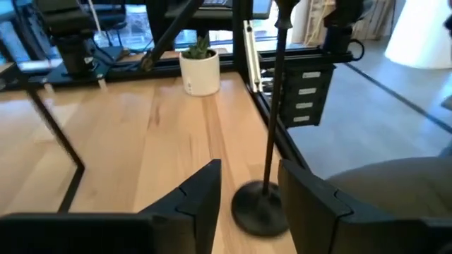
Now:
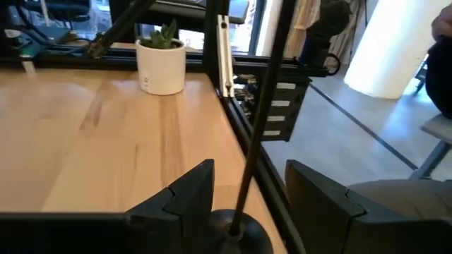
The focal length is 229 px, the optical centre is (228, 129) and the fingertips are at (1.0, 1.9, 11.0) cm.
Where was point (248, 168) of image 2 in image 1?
[268, 153]
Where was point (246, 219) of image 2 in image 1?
[272, 185]
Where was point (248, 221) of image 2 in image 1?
[274, 186]
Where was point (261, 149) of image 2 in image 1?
[287, 135]
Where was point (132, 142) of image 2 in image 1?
[186, 136]
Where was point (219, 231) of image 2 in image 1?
[254, 194]
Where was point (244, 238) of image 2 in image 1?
[271, 197]
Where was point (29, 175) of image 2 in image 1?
[122, 164]
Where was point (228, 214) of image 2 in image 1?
[259, 183]
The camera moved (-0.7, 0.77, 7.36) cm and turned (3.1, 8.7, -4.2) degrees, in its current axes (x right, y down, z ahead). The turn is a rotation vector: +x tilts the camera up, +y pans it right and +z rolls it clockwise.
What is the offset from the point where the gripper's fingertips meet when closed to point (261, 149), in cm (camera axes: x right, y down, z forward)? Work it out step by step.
Match in image 1: (287, 135)
Lens distortion: small
Without the rotation = (287, 135) rotated by (-3.1, -8.7, 4.2) degrees = (250, 150)
Parallax in x = 250 − 261 = -11 px
Pixels from centre = 250 − 228 = 22 px
Depth = (focal length × move right − pixels from centre × move ahead) ÷ parallax = (229 × (-0.7) − 22 × 7.36) ÷ (-11) = (-160.3 − 161.92) ÷ (-11) = -322.22 ÷ (-11) = 29.3 cm
Right of the camera = (x − centre x) × depth ÷ focal length = (261 − 228) × 29.3 ÷ 229 = 4.2 cm
Down from the camera = (y − centre y) × depth ÷ focal length = (149 − 129) × 29.3 ÷ 229 = 2.6 cm
Offset = (right, down, depth) − fingertips = (4.2, 2.6, 29.3) − (1.0, 1.9, 11.0) = (3.2, 0.7, 18.3) cm
Would closing now pinch that exact spot? no
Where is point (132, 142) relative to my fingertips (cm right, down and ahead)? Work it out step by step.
Match in image 1: (186, 136)
Lens distortion: small
Without the rotation = (186, 136) rotated by (-3.1, -8.7, 4.2) degrees = (148, 144)
Parallax in x = 148 − 132 = 16 px
Pixels from centre = 148 − 228 = -80 px
Depth = (focal length × move right − pixels from centre × move ahead) ÷ parallax = (229 × (-0.7) − (-80) × 7.36) ÷ 16 = (-160.3 − (-588.8)) ÷ 16 = 428.5 ÷ 16 = 26.8 cm
Right of the camera = (x − centre x) × depth ÷ focal length = (132 − 228) × 26.8 ÷ 229 = -11.2 cm
Down from the camera = (y − centre y) × depth ÷ focal length = (142 − 129) × 26.8 ÷ 229 = 1.5 cm
Offset = (right, down, depth) − fingertips = (-11.2, 1.5, 26.8) − (1.0, 1.9, 11.0) = (-12.2, -0.4, 15.8) cm
Would closing now pinch that exact spot? no
